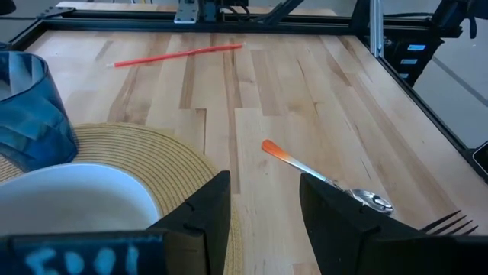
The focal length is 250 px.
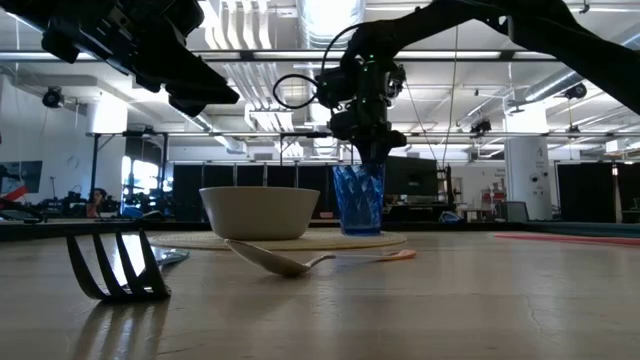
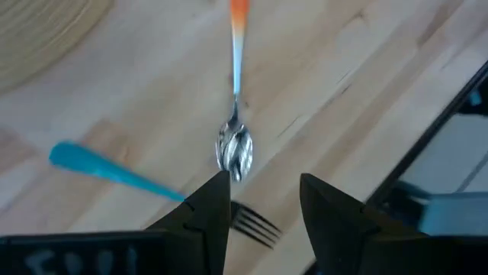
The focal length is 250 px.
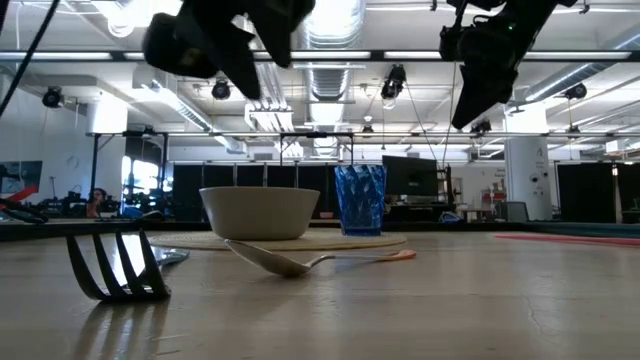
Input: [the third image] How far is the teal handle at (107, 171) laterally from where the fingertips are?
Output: left: 122 millimeters
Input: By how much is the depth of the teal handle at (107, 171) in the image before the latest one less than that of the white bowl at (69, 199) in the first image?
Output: 33 millimeters
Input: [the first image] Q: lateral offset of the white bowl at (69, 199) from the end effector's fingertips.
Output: left: 177 millimeters
